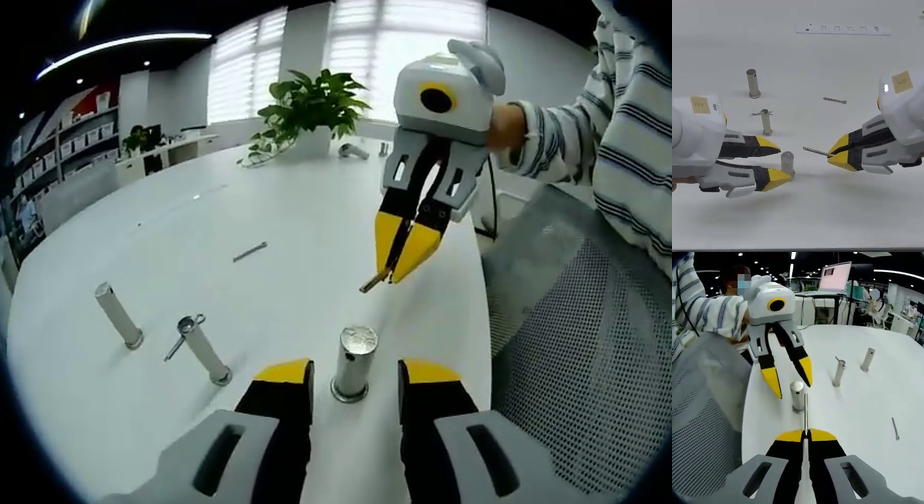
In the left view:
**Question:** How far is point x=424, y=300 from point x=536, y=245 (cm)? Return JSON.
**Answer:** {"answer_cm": 18.0}

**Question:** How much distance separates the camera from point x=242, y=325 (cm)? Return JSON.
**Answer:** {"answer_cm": 19.0}

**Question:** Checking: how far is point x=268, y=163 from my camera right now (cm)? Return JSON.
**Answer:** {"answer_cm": 74.2}

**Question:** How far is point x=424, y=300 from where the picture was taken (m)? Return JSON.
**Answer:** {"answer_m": 0.230}

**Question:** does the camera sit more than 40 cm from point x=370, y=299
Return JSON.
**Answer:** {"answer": false}

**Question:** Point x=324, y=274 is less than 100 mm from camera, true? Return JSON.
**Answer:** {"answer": false}

